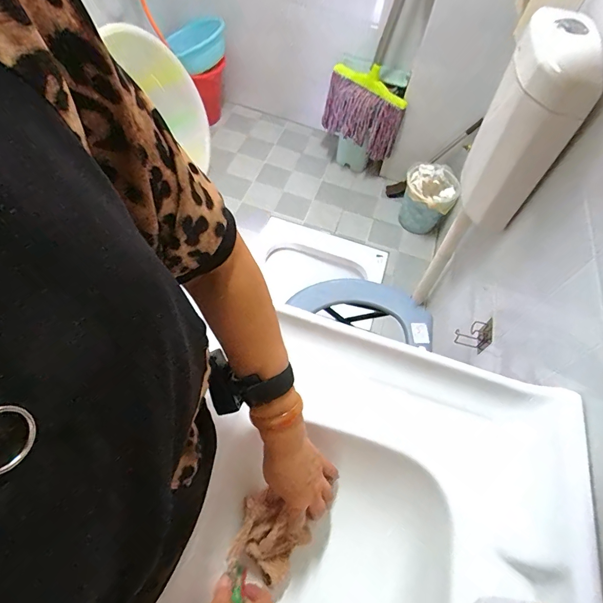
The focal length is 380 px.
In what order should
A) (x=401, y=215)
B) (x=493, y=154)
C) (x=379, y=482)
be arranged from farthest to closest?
(x=401, y=215) > (x=493, y=154) > (x=379, y=482)

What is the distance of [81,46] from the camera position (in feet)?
0.628

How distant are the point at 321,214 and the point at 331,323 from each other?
4.517 ft

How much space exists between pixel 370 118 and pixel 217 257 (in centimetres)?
161.0

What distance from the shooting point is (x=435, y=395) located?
54.4 cm

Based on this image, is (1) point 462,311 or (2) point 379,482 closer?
(2) point 379,482

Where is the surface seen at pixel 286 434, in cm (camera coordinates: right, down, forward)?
(-1.6, 14.2, 41.2)

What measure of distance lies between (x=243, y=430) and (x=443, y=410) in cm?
28.2

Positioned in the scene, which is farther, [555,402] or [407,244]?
[407,244]

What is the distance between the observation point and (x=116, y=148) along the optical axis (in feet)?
0.719

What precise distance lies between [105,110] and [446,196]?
1604 mm

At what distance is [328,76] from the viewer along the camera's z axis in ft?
6.425

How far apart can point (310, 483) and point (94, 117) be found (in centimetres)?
41.2

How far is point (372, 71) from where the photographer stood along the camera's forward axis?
1666 millimetres

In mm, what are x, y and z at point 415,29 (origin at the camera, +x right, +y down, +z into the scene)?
(475, -1133, 1559)

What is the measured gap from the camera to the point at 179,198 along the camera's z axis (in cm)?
27.1

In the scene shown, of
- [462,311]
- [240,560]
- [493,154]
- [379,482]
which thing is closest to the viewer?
[240,560]

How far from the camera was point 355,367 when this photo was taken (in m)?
0.554

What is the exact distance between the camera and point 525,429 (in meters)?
0.507

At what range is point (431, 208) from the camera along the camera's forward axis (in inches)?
63.55

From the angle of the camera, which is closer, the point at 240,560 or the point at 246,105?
the point at 240,560

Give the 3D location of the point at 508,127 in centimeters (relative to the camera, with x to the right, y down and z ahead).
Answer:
(49.4, -41.4, 88.6)

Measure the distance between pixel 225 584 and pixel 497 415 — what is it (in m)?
0.413
